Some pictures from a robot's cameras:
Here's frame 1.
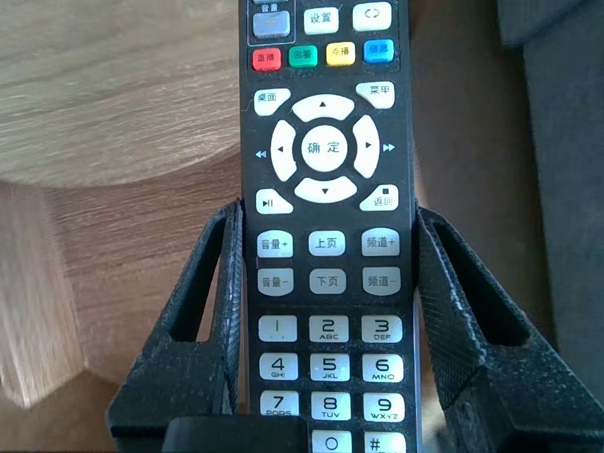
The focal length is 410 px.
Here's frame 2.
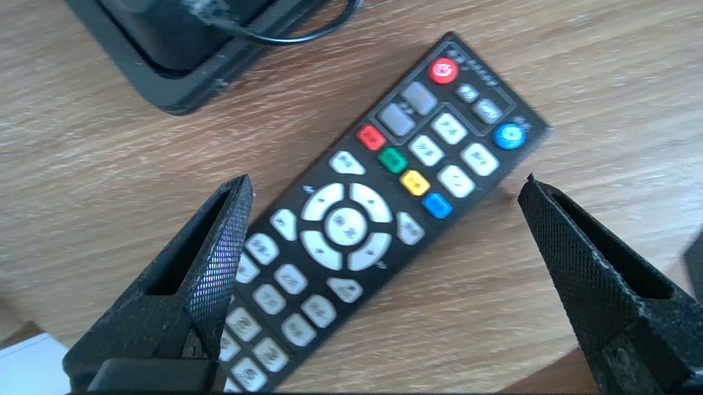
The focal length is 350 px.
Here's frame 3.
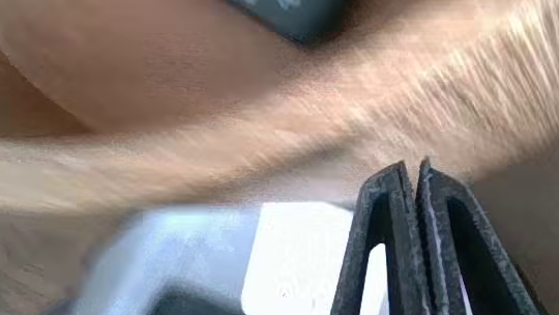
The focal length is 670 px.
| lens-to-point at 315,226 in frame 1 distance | 102 mm |
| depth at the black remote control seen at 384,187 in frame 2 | 128 mm |
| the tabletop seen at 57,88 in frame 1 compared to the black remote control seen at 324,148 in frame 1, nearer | the black remote control |
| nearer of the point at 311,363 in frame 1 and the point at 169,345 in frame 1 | the point at 169,345 in frame 1 |
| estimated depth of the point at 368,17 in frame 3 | 245 mm |
